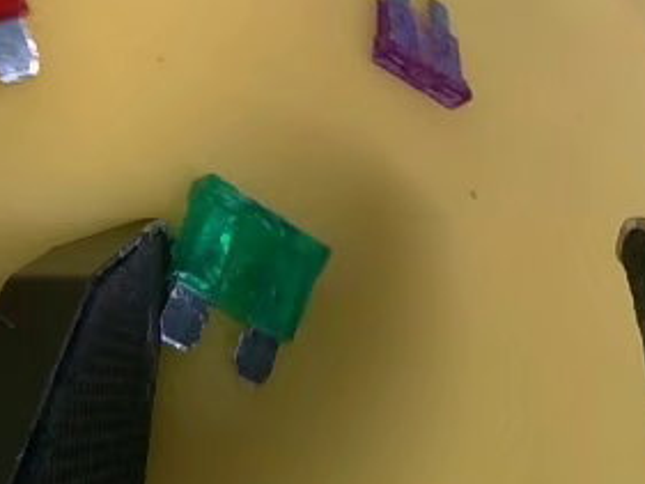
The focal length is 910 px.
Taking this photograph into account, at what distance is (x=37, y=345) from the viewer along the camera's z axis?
0.215 ft

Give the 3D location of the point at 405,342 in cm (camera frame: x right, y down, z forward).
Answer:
(1.1, 1.3, 12.0)

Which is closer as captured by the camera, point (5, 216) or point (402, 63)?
point (5, 216)

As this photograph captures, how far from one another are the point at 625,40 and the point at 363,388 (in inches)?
4.79

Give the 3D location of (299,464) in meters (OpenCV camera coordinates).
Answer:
(-0.003, 0.025, 0.103)

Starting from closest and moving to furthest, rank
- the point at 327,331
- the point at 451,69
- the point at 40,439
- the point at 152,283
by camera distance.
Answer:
the point at 40,439 < the point at 152,283 < the point at 327,331 < the point at 451,69

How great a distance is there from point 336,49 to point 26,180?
0.175 feet

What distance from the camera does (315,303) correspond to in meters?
0.111

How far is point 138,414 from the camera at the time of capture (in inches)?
3.10

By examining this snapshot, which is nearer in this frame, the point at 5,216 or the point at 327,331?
the point at 5,216

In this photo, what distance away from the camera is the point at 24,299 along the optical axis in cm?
7.0

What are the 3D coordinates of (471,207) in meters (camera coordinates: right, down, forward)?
(0.023, -0.005, 0.139)

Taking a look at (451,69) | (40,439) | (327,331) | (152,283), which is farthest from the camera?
(451,69)

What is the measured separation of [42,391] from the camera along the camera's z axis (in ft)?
0.203

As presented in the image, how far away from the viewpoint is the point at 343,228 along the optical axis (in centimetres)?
11.8

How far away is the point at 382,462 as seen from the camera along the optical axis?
11.2 cm

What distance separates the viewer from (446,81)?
13.8 centimetres

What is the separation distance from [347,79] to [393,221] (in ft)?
0.070

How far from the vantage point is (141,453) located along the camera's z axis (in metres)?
0.086

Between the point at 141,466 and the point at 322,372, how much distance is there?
0.094ft

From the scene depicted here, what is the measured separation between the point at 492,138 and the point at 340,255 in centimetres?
4.6

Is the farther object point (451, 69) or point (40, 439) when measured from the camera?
point (451, 69)
